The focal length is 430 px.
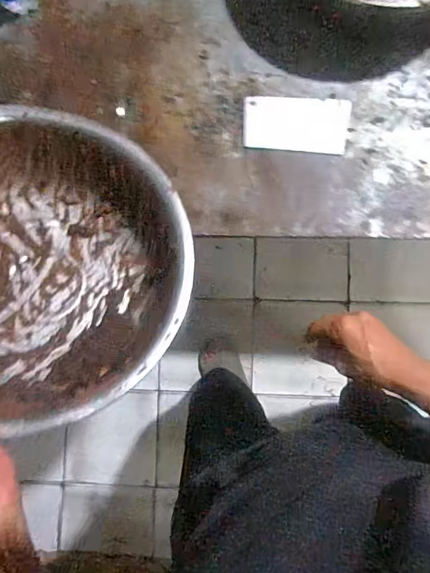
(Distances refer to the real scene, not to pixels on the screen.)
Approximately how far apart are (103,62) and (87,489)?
126.0 cm

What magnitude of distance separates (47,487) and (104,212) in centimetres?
113.5

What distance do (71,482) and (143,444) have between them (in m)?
0.26

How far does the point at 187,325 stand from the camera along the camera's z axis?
137.9cm

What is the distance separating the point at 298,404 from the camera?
1.25 m

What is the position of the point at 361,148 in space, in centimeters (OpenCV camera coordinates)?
(21.9, -20.7, 62.5)

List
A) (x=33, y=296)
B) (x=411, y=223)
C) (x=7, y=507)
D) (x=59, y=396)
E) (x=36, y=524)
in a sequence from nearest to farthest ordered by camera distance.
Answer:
(x=7, y=507)
(x=59, y=396)
(x=33, y=296)
(x=411, y=223)
(x=36, y=524)

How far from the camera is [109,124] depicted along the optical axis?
66.4cm

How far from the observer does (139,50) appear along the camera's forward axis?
26.15 inches

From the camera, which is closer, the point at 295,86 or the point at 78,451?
the point at 295,86

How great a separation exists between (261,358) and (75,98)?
3.165 ft

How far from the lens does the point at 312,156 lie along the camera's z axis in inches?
25.16

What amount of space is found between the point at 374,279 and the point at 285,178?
81.4 centimetres

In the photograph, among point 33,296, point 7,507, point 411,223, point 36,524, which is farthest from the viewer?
point 36,524

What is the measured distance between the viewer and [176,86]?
0.65m

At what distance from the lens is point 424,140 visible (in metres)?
0.62

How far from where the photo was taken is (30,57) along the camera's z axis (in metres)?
0.68

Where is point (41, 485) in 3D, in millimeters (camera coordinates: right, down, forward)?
(-543, 624, 1368)

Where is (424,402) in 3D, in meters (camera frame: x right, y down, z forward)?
(0.209, 0.115, 0.423)

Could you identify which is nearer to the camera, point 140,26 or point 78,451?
point 140,26

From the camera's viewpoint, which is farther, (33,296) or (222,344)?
(222,344)

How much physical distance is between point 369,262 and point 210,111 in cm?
86.4

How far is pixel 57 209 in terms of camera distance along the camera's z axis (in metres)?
0.59
